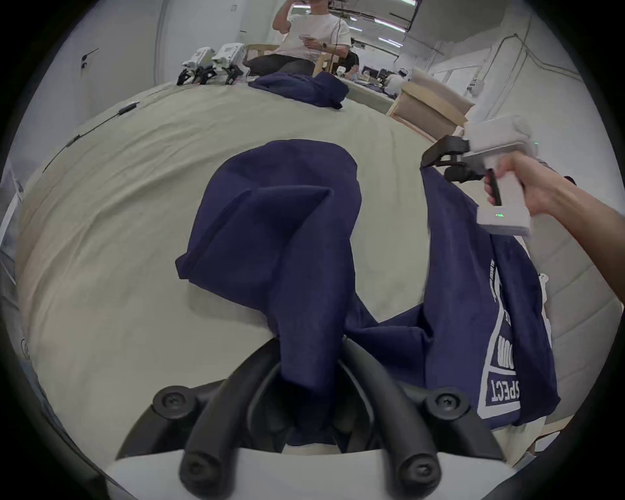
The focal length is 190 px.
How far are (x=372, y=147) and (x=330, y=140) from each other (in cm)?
8.7

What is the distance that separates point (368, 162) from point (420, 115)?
1.109 metres

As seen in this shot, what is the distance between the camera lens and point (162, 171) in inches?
5.41

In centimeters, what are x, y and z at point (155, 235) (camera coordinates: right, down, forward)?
(-12.1, -1.2, 10.9)

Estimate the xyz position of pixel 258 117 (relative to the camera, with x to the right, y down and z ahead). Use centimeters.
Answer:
(-8.8, -21.9, 24.5)

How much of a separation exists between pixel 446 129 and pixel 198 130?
4.287 ft

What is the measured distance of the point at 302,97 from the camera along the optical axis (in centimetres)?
36.4

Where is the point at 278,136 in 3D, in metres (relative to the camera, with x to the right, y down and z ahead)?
(-0.046, -0.154, 0.215)

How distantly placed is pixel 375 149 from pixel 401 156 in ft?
0.224

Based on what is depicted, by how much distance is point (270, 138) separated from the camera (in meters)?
0.207

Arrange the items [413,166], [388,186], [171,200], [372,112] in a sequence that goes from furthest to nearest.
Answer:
[372,112], [413,166], [388,186], [171,200]

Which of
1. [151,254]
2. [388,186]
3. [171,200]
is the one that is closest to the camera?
[151,254]

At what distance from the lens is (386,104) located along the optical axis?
1.270 m

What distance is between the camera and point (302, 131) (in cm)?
24.1

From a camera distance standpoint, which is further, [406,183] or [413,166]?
[413,166]

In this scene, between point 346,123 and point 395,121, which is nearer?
point 346,123

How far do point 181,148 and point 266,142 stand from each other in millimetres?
106

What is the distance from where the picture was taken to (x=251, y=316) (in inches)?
4.12

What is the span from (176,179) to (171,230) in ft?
0.193

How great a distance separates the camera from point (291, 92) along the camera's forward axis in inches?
14.37

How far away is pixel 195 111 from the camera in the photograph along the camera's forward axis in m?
0.233

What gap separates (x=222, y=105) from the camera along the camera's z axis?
0.263 m

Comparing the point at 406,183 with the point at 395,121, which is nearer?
the point at 406,183
